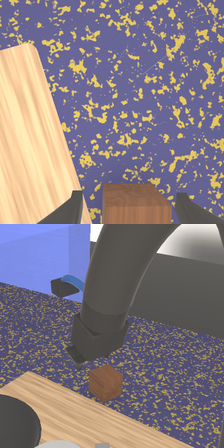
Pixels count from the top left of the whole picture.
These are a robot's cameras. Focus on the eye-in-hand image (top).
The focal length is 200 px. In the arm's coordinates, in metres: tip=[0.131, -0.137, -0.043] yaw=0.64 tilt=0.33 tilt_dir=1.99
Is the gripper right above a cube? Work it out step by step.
Cube: pixel (134, 205)
Spot straight below the gripper: (117, 172)
Offset right in the image ≈ 0.006 m
Offset up in the image ≈ -0.010 m
Image right, in the arm's axes = (cos(yaw), sin(yaw)) = (cos(0.64), sin(0.64)) = (0.802, 0.597)
Image up, in the arm's axes = (-sin(yaw), cos(yaw)) = (-0.597, 0.802)
Move = offset right × image right + offset up × image up = 0.006 × (0.802, 0.597) + (-0.010) × (-0.597, 0.802) = (0.011, -0.004) m
Target = tip + move = (0.131, -0.137) + (0.011, -0.004) = (0.142, -0.141) m
Length of the move = √(0.011² + (-0.004)²) = 0.012 m
Lined up (within 0.02 m)? 0.012 < 0.02, so yes
